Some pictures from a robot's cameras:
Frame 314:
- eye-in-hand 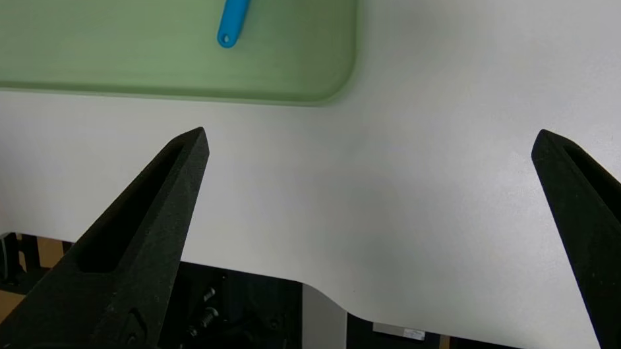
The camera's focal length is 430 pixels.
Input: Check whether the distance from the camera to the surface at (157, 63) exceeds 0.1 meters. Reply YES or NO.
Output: YES
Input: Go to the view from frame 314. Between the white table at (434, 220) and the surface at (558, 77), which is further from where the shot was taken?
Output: the white table at (434, 220)
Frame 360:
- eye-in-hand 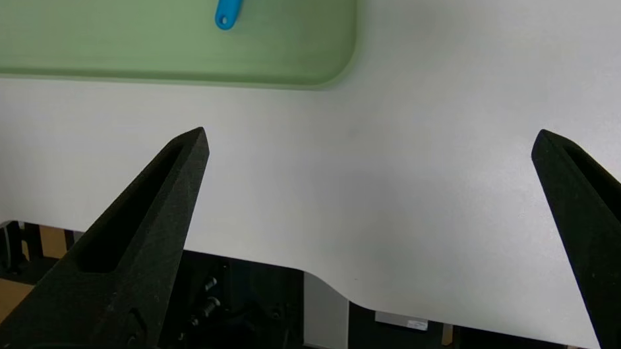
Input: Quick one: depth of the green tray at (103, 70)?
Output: 0.347 meters
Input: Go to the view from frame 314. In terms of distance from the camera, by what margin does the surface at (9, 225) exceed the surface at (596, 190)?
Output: 0.347 meters
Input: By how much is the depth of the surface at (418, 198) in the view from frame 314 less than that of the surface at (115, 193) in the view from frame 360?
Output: 0.086 meters
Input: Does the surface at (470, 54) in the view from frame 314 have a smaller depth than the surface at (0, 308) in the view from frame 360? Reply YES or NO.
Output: YES
